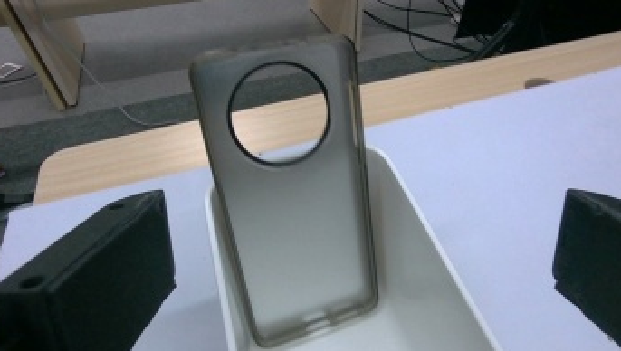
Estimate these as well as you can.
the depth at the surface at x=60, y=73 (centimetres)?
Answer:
153.1 centimetres
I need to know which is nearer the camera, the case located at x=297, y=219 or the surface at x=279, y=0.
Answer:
the case located at x=297, y=219
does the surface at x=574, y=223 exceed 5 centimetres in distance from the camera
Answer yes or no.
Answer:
yes
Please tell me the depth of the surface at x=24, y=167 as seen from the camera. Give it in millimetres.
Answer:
1332 millimetres
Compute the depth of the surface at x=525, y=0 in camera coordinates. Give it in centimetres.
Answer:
128.5 centimetres
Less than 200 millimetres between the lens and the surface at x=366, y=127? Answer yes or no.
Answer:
no
